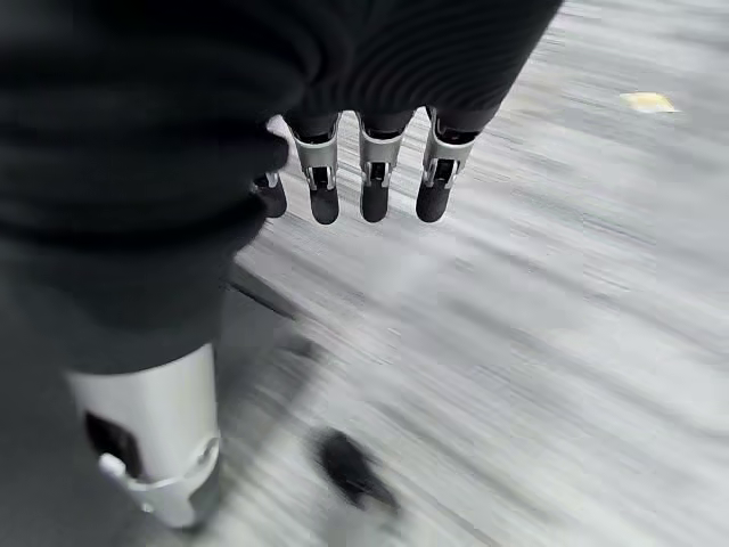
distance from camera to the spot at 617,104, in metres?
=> I'd say 0.703 metres.
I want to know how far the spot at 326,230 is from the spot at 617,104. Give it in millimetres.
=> I get 622 millimetres.
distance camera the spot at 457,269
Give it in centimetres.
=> Maybe 63.7 centimetres.
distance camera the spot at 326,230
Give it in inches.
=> I'd say 28.0 inches.
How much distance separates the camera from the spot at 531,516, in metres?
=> The camera is 0.497 metres from the spot at 531,516.
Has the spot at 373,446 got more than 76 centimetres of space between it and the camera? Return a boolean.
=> False
